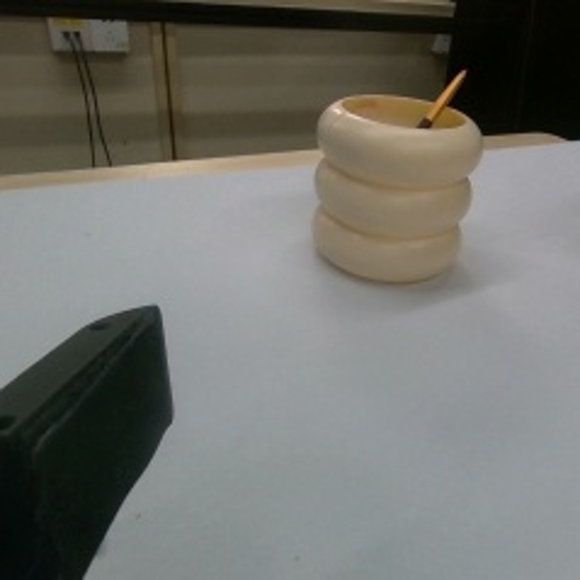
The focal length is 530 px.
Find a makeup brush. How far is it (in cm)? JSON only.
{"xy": [447, 98], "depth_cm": 34.1}
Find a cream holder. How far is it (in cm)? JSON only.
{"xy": [391, 171], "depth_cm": 29.3}
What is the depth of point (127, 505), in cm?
18.9
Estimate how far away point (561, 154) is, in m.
0.628
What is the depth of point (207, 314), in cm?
29.1
